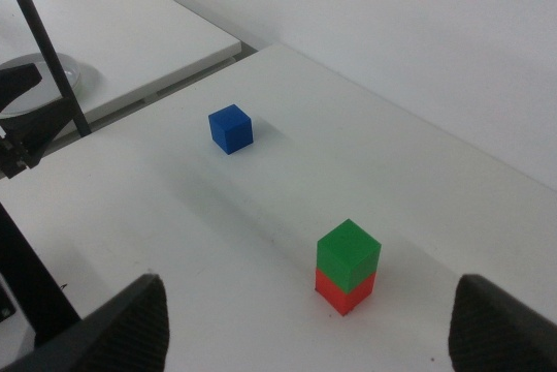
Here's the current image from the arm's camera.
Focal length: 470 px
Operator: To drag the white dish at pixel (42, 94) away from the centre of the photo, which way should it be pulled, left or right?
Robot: left
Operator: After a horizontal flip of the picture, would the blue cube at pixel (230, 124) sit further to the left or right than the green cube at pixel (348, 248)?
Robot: right
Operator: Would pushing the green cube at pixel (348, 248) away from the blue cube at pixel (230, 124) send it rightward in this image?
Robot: yes
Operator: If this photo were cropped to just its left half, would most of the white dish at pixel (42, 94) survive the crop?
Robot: yes
